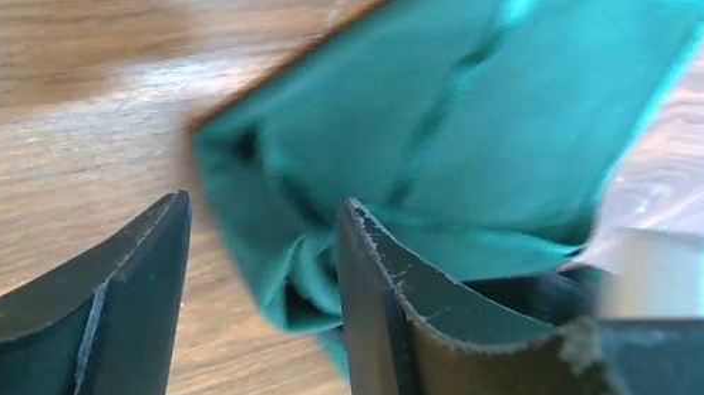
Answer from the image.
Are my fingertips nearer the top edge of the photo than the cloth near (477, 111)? no
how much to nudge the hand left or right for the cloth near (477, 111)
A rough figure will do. 9 centimetres to the right
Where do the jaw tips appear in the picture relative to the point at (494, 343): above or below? above
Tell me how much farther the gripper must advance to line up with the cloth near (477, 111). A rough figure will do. ~9 centimetres
